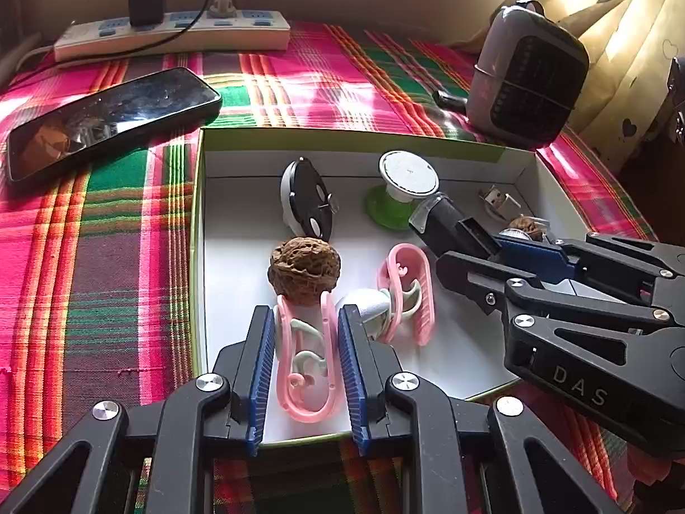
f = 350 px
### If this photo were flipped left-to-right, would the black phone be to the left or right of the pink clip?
Right.

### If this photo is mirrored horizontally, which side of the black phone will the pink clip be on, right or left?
Left.

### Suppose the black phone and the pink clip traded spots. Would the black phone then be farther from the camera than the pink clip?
No.

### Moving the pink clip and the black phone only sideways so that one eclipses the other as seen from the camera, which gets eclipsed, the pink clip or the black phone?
The black phone.

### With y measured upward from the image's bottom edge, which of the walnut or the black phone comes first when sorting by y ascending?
The walnut.

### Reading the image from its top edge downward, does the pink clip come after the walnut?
Yes.

